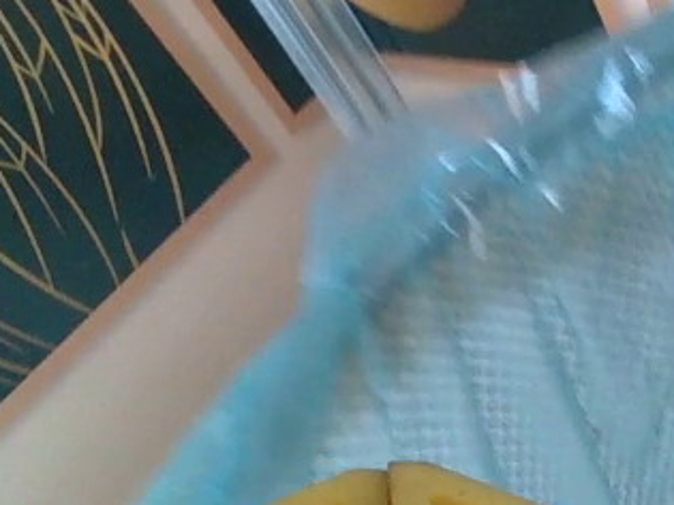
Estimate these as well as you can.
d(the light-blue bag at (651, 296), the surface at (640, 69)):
42 millimeters
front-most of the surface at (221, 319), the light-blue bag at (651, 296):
The light-blue bag at (651, 296)
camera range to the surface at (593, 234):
147 millimeters
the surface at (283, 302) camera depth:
644 millimeters
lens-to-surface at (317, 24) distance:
578 millimeters
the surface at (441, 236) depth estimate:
140 millimeters
